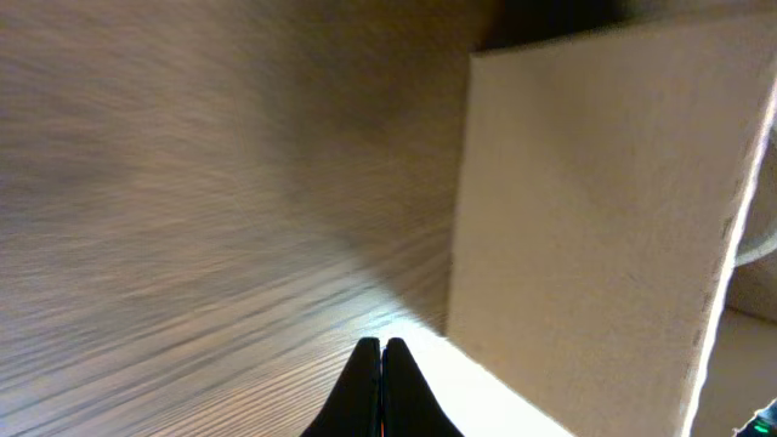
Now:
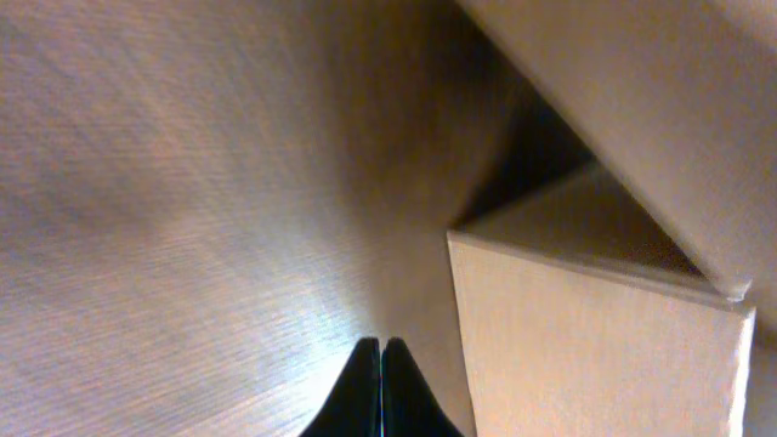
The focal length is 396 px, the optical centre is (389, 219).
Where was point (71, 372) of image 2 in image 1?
[222, 213]
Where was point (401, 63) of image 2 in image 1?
out of view
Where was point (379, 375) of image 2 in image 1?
on the gripper
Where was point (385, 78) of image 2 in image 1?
out of view
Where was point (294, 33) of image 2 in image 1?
out of view
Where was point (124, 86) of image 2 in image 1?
out of view
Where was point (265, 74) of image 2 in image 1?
out of view
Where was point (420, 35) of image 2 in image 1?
out of view
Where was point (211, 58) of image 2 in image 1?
out of view
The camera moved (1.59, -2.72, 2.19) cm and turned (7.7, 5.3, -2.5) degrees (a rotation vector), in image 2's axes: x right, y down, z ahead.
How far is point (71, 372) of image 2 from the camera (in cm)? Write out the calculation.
In image 1: (222, 213)
Lens distortion: small
With the camera's turn undone = (222, 213) rotated by (-7.7, -5.3, 2.5) degrees = (175, 259)
Parallax in y = 259 − 372 = -113 px
Pixels from centre = 259 − 219 = 40 px
Depth = (focal length × move down − pixels from centre × move ahead) / parallax = (396 × (-2.72) − 40 × 2.19) / (-113) = (-1077.12 − 87.6) / (-113) = -1164.72 / (-113) = 10.3 cm
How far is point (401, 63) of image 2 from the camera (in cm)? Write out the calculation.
In image 1: out of view, so can't triangulate
Estimated depth ≈ 14.8 cm
